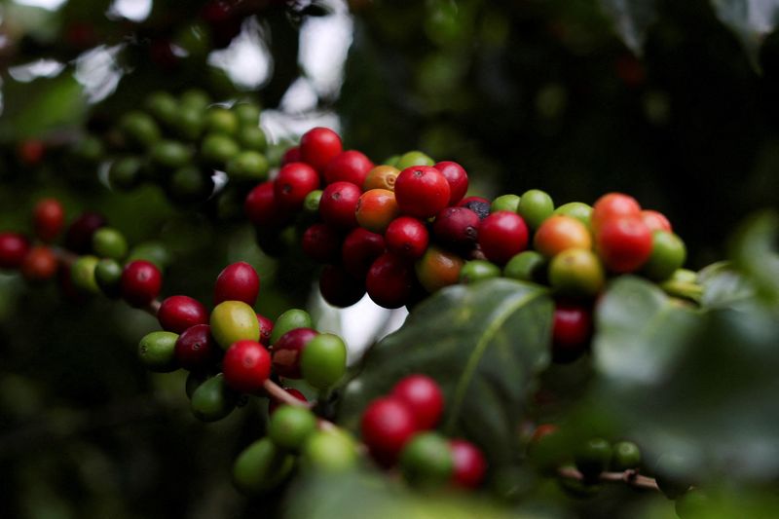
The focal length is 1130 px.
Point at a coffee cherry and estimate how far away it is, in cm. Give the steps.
Pixel: (387, 428)
Edge pixels: (382, 464), (391, 397)
Span in pixels = √((391 − 382)² + (464 − 397)²) = 68 px
Physical span ≈ 1.5 cm
Distance from the camera = focal length × physical span / span in pixels = 1130 × 1.5 / 68 = 24.9 cm
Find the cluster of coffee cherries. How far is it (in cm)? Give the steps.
Pixel: (418, 437)
Edge pixels: (377, 398), (476, 487)
Span in pixels = √((476 − 377)² + (487 − 398)²) = 133 px
Physical span ≈ 2.9 cm
Distance from the camera = focal length × physical span / span in pixels = 1130 × 2.9 / 133 = 24.6 cm
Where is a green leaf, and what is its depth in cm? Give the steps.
Pixel: (466, 358)
Edge pixels: (340, 409), (550, 329)
Span in pixels = √((550 − 340)² + (409 − 329)²) = 225 px
Physical span ≈ 5.4 cm
Distance from the camera = focal length × physical span / span in pixels = 1130 × 5.4 / 225 = 27.1 cm
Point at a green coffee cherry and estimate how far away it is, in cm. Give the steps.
Pixel: (261, 467)
Edge pixels: (235, 482), (288, 454)
Span in pixels = √((288 − 235)² + (482 − 454)²) = 60 px
Physical span ≈ 1.5 cm
Distance from the camera = focal length × physical span / span in pixels = 1130 × 1.5 / 60 = 28.2 cm
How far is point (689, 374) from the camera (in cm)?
24.9
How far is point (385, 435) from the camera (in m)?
0.247
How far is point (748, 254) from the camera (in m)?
0.238
